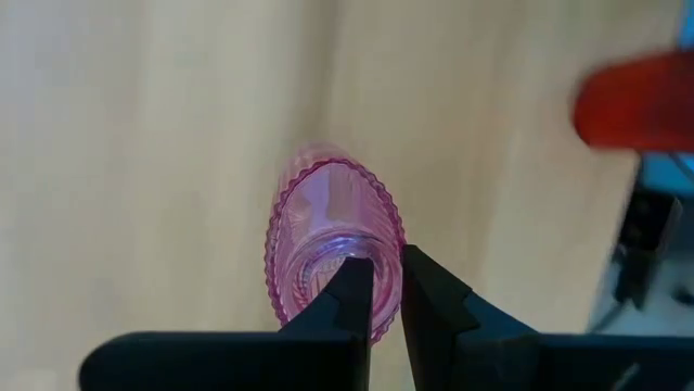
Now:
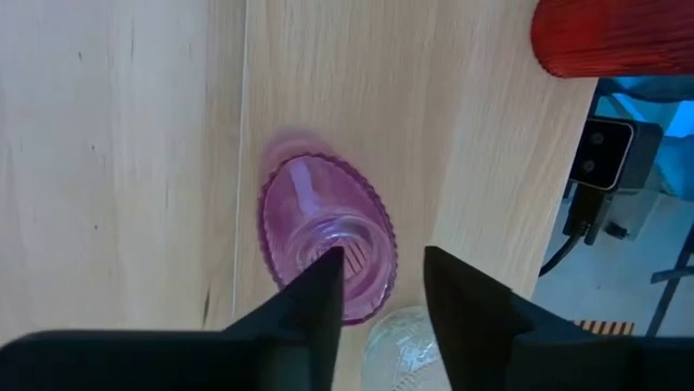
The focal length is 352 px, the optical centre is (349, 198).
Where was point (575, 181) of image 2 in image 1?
[624, 247]
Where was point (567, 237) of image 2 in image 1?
[619, 302]
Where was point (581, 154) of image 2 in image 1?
[629, 221]
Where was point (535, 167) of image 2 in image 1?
[581, 231]
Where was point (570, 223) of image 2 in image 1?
[622, 288]
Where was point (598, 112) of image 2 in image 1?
[645, 182]
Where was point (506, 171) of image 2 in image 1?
[553, 232]
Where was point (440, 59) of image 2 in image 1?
[493, 134]
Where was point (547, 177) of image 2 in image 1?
[593, 241]
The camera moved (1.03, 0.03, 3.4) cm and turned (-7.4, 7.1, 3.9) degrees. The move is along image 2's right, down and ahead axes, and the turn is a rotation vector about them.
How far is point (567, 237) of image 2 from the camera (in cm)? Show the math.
Match in image 1: (619, 302)
Lens distortion: small
Corrected for the turn = (619, 302) rotated by (7.4, -7.1, -3.9) degrees = (554, 233)
Disparity in x = 554 - 567 = -13 px
Pixels from centre = 554 - 349 = 205 px
Depth = (focal length × move right - pixels from centre × move ahead) / disparity = (352 × 1.03 - 205 × 3.4) / (-13) = (362.56 - 697) / (-13) = -334.44 / (-13) = 25.7 cm
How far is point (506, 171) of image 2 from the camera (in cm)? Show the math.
Match in image 1: (553, 232)
Lens distortion: small
Corrected for the turn = (553, 232) rotated by (7.4, -7.1, -3.9) degrees = (498, 174)
Disparity in x = 498 - 506 = -8 px, too small to triangulate
Depth ≈ 20.6 cm
